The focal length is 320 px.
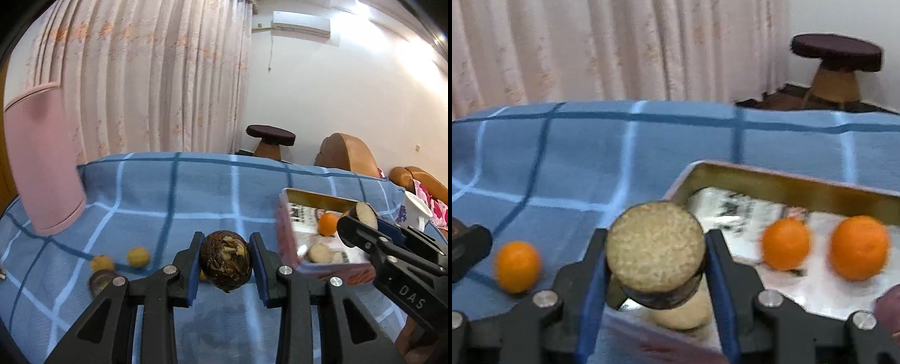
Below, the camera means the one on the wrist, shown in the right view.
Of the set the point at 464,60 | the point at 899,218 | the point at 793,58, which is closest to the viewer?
the point at 899,218

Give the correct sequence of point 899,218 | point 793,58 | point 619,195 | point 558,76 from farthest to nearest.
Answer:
point 793,58 → point 558,76 → point 619,195 → point 899,218

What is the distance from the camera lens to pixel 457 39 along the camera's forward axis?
2.451 ft

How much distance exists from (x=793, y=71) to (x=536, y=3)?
2052mm

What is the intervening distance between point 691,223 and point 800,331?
0.054 m

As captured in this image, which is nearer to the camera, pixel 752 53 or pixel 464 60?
pixel 464 60

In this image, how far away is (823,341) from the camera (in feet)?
0.226

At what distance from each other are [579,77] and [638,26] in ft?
1.107

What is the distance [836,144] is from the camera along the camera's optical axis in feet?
0.874

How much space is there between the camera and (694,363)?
0.141m

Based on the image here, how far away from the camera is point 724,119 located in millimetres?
300

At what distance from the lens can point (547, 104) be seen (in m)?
0.368

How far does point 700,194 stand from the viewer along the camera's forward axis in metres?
0.272

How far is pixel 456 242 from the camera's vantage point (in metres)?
0.126

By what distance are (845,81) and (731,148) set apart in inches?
72.06

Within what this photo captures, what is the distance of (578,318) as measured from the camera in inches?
2.93

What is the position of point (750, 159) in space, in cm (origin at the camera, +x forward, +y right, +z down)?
(28.2, 6.7, -2.0)

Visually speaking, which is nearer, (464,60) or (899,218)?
(899,218)

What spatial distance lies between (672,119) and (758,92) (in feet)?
6.769

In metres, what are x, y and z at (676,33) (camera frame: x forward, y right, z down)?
(1.377, 0.007, -0.685)

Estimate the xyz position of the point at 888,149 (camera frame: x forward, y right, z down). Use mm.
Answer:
(252, 200, -26)

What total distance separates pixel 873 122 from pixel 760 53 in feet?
6.497

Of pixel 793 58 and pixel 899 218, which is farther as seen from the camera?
pixel 793 58
